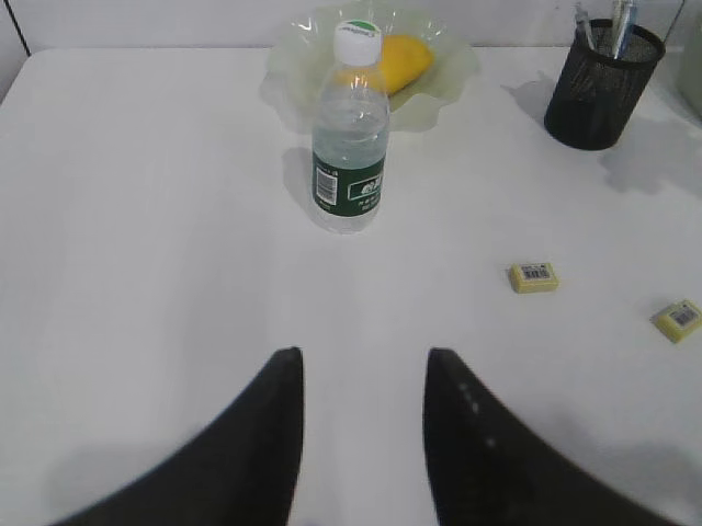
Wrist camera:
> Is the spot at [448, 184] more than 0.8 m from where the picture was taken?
No.
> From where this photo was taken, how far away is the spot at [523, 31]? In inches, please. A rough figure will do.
Approximately 27 in.
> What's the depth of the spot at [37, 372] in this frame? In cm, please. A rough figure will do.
Approximately 37 cm.
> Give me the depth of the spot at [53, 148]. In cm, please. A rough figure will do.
Approximately 52 cm.
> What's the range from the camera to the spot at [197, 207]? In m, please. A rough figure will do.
Approximately 0.48 m.
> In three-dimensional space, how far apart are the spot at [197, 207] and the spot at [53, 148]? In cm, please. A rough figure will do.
Approximately 17 cm.
